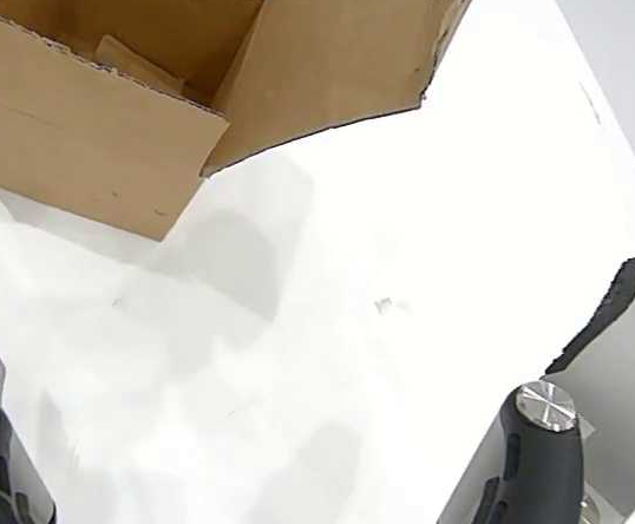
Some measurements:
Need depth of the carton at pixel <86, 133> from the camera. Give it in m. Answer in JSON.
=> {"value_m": 0.183}
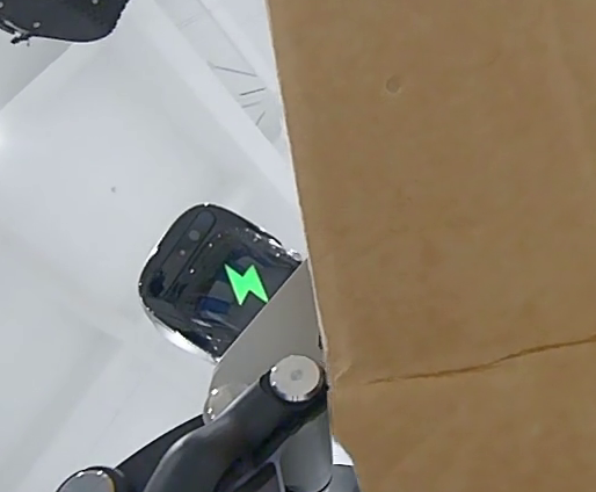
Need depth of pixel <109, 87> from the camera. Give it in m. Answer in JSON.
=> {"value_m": 4.437}
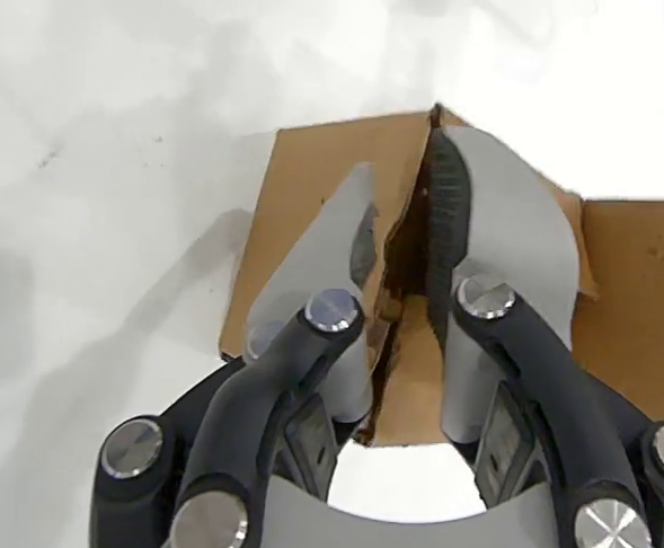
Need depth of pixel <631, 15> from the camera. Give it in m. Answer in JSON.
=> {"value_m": 0.335}
